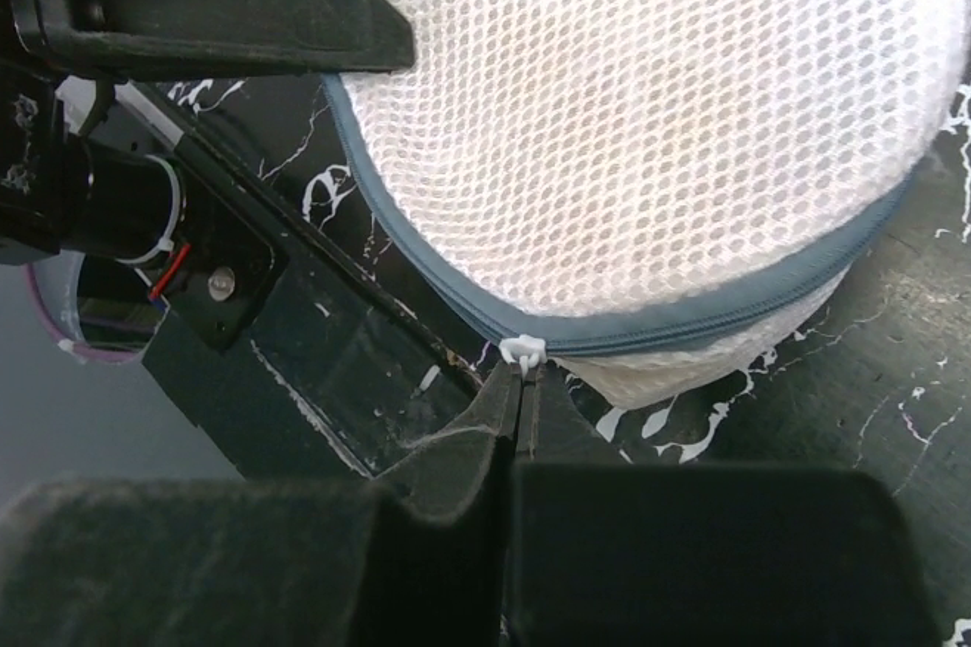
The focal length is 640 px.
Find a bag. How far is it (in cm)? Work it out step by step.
Position in the image: (642, 144)
Opposite edges: (353, 172), (908, 172)
Apparent size = 908 - 353 = 555 px
Actual size ≈ 12.6 cm
Distance = focal length × actual size / apparent size = 640 × 12.6 / 555 = 14.5 cm
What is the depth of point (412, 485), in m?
0.074
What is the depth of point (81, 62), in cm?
14.7
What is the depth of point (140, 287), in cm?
39.4
